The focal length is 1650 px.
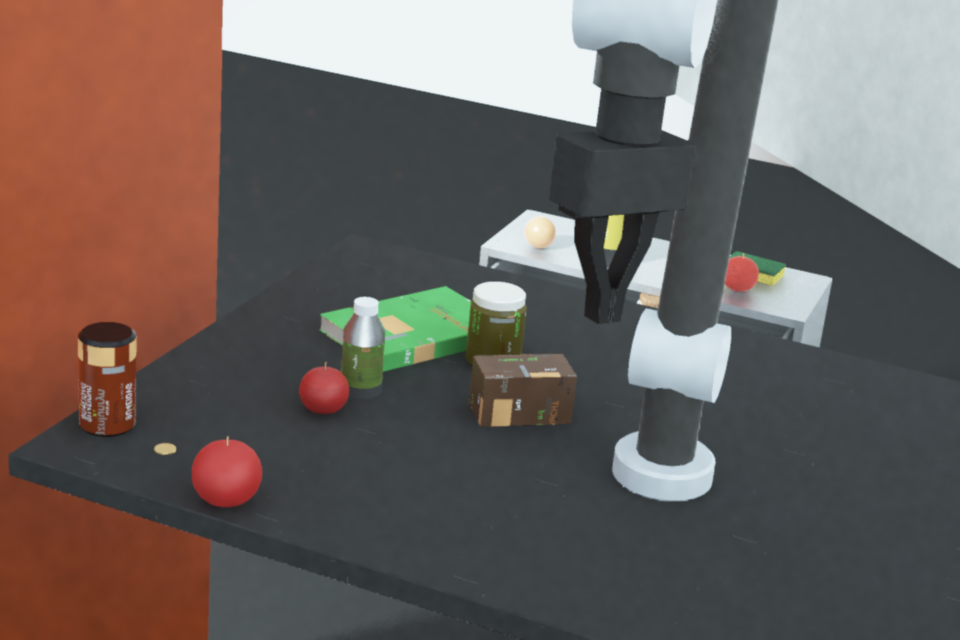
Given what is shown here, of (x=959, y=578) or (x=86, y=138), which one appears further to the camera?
(x=86, y=138)

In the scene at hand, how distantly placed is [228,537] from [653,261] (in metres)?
1.829

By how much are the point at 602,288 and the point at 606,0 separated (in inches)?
9.68

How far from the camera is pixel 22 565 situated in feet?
7.902

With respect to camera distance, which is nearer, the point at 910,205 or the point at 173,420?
the point at 173,420

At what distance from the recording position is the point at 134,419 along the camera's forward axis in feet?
6.386

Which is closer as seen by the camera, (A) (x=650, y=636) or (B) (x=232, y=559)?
(A) (x=650, y=636)

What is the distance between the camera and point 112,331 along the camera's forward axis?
1908mm

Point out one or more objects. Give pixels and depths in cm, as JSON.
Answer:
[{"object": "bottle", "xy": [363, 350], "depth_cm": 204.7}, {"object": "box", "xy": [522, 390], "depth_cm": 202.5}]

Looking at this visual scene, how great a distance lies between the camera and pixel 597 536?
5.969ft

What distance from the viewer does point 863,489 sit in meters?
1.972

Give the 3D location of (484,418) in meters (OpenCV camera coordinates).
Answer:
(0.006, 0.121, 2.029)

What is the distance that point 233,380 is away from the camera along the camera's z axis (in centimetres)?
209.2

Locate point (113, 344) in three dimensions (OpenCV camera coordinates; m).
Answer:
(-0.419, 0.028, 1.881)

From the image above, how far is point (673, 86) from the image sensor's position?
1.332 meters

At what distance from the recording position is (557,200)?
1.361m

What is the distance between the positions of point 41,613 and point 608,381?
95.8 centimetres

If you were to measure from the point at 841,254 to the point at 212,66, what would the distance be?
327.3 cm
